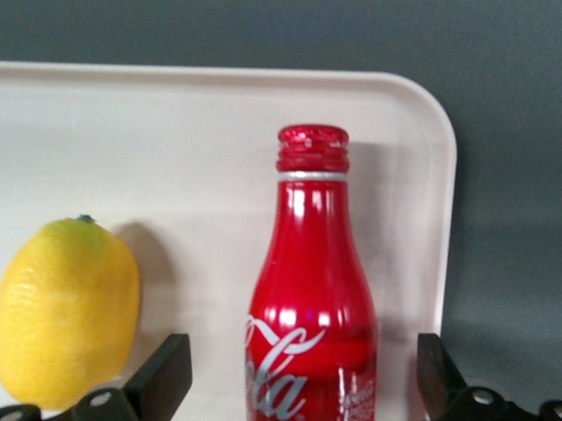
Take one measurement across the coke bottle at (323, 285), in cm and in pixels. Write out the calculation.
True size ~ 4.3 cm
Edge pixels: (256, 285), (367, 285)
Apparent size = 367 - 256 = 111 px
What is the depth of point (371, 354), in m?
0.146
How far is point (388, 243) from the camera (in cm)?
18.2
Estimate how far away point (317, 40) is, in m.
0.187
